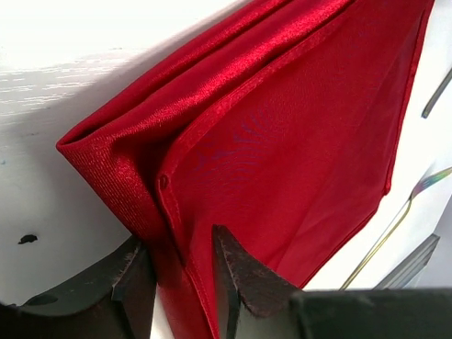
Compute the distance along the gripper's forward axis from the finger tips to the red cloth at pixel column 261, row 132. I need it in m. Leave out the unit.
0.039
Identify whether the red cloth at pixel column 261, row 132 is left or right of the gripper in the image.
right
